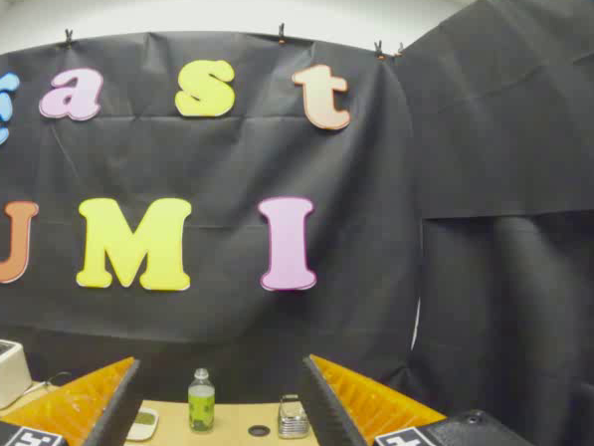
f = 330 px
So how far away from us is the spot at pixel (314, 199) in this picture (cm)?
The depth is 99.0 cm.
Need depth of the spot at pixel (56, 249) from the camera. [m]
About 0.719 m from the camera.
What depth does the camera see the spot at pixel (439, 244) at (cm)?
94.9 cm, roughly.
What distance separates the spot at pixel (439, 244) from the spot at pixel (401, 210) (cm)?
~18.3 cm
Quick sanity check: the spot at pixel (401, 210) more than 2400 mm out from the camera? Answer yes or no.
no
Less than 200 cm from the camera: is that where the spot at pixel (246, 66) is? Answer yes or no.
yes
